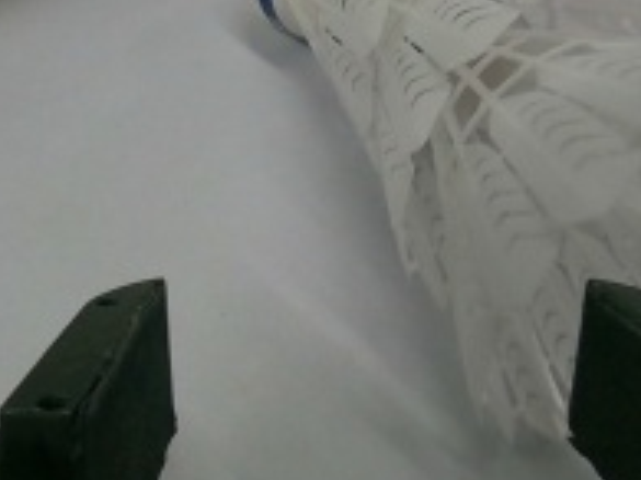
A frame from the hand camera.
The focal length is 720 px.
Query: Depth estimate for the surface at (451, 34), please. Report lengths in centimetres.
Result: 9.1
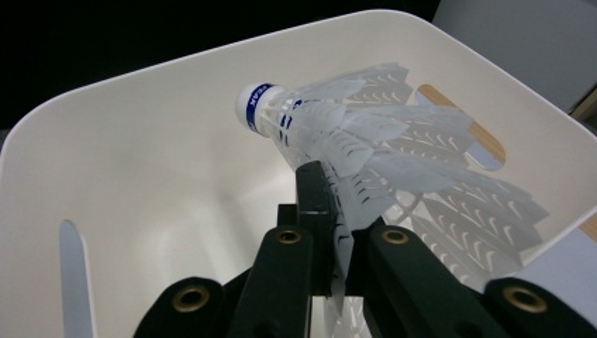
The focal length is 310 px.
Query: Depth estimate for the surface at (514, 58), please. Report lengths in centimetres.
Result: 120.2
